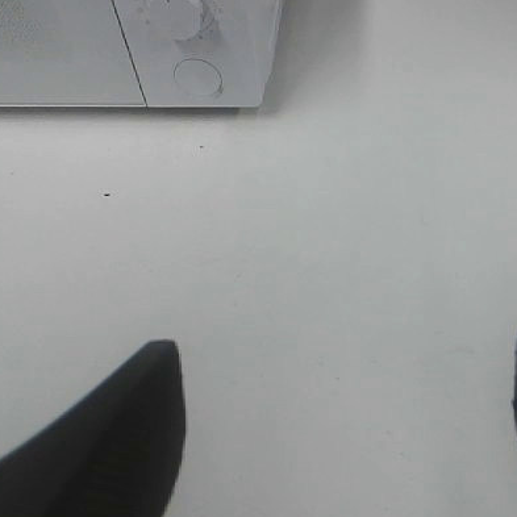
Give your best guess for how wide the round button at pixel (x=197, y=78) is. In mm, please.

34 mm

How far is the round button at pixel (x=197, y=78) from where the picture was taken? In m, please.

0.493 m

